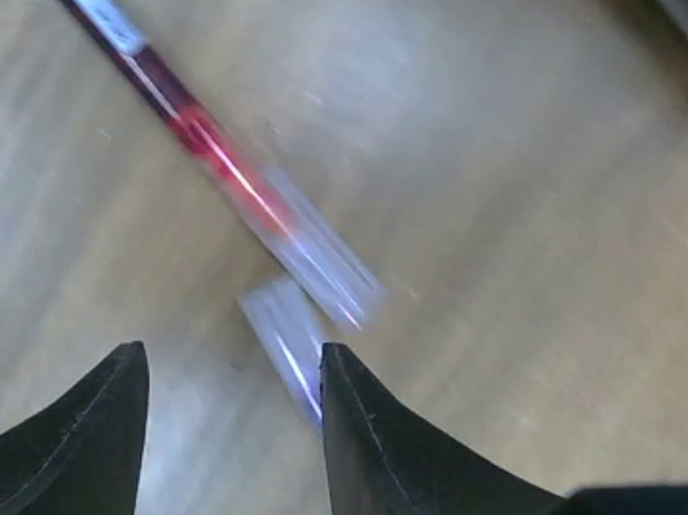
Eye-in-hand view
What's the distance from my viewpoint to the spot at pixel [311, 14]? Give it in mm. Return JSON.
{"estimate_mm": 178}
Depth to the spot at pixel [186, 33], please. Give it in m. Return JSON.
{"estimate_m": 0.174}
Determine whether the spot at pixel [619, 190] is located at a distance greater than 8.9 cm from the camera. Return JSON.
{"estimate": true}
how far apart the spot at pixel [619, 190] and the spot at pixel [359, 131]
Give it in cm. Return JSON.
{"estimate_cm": 6.9}
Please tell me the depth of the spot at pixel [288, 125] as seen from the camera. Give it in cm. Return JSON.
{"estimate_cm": 18.3}
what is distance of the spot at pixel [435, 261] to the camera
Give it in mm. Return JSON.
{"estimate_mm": 196}
